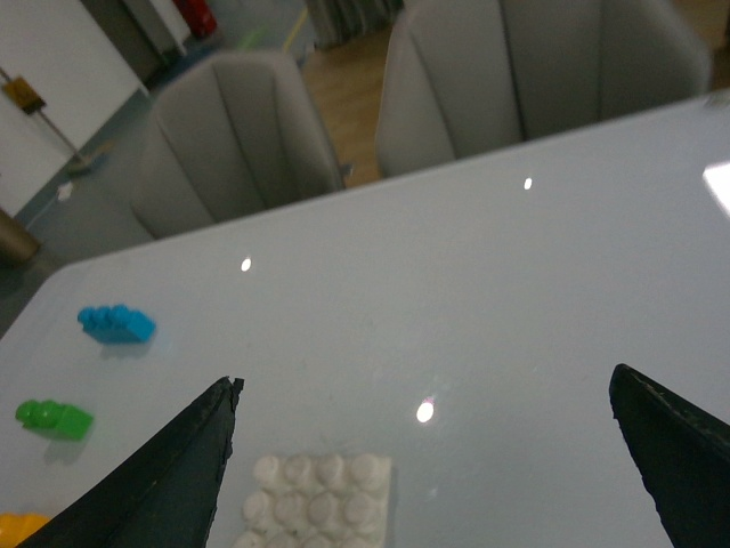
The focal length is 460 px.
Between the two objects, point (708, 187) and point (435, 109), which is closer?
point (708, 187)

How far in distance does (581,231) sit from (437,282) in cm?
16.4

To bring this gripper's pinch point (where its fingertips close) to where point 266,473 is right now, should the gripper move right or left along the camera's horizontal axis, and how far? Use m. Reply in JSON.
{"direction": "left", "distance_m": 0.094}

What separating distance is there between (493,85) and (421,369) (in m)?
0.514

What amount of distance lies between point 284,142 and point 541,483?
2.166ft

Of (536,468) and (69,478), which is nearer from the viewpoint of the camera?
(536,468)

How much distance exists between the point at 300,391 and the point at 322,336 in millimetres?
71

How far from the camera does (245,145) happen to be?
0.861 meters

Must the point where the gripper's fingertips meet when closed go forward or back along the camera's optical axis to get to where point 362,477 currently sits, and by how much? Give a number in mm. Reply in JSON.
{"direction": "forward", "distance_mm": 263}

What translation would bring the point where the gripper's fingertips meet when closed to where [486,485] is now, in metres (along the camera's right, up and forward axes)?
(0.087, -0.139, 0.254)

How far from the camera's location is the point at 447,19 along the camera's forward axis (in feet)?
2.244

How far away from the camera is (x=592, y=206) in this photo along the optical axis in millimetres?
506

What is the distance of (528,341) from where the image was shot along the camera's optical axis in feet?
1.399

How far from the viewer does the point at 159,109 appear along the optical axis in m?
0.881

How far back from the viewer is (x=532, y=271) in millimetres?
479

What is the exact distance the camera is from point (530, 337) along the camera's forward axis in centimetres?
42.9

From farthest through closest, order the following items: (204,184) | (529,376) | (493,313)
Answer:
(204,184), (493,313), (529,376)

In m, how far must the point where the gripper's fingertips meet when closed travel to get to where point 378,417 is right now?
0.344

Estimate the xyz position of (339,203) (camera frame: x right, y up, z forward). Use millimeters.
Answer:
(-40, 114, 683)

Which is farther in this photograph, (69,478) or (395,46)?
(395,46)

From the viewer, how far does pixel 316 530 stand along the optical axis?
35.0 centimetres

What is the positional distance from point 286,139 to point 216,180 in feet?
0.715

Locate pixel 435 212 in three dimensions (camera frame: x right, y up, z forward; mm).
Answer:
(90, 87, 593)

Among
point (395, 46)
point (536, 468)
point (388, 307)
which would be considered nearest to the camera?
point (536, 468)

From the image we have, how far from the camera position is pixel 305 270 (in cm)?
61.5

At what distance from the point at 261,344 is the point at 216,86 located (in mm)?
542

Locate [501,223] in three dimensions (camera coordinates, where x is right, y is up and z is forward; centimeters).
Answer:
(16.1, 6.7, 54.0)
